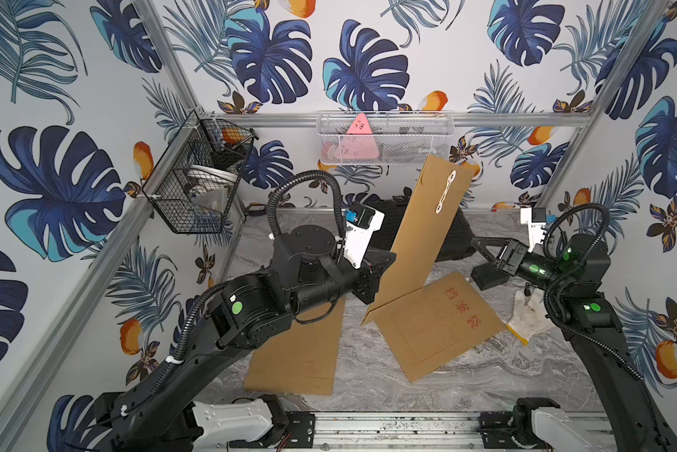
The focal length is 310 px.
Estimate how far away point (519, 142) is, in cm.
104.4
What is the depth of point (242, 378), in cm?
84.7
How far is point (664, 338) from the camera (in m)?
0.713
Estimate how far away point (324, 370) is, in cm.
85.9
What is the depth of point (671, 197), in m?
0.696
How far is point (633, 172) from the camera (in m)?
0.807
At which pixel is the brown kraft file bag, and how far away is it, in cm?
(306, 364), 86.1 cm
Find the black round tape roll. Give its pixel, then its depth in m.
(254, 209), 1.231 m
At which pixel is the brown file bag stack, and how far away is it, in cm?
(424, 329), 93.0 cm
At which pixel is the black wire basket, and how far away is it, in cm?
(215, 153), 99.3 cm
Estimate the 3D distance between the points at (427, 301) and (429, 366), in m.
0.204
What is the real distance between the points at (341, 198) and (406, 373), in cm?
70.7
